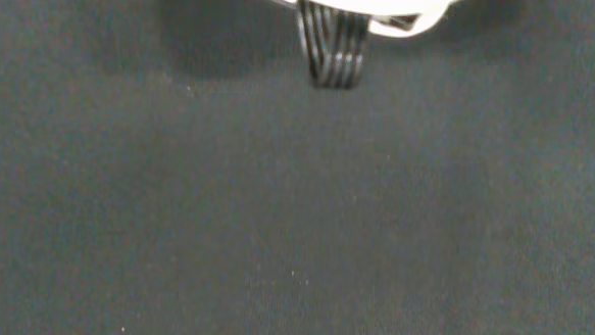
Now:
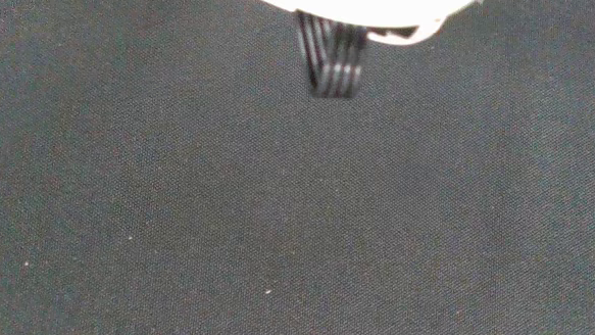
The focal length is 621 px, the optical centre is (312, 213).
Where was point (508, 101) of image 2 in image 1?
[456, 200]
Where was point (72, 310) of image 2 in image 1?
out of view
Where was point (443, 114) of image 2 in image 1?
[399, 212]
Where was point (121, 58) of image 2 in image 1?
[119, 171]
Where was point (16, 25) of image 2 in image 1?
[28, 145]
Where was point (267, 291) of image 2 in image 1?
out of view
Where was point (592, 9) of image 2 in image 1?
[526, 119]
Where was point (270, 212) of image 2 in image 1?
[248, 302]
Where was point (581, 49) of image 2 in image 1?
[517, 154]
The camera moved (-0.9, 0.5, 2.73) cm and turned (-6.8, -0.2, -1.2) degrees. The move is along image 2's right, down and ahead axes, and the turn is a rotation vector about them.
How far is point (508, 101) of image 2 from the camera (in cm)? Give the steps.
In image 1: (456, 200)
Lens distortion: small
Corrected for the turn = (456, 200) rotated by (6.8, 0.2, 1.2) degrees = (461, 129)
Parallax in x = 461 - 508 = -47 px
Pixels from centre = 461 - 312 = 149 px
Depth = (focal length · move right - pixels from centre · move ahead) / parallax = (621 · (-0.9) - 149 · 2.73) / (-47) = (-558.9 - 406.77) / (-47) = -965.67 / (-47) = 20.5 cm
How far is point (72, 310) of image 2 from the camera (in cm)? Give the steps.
In image 1: out of view, so can't triangulate
Depth by eye ≈ 18.5 cm
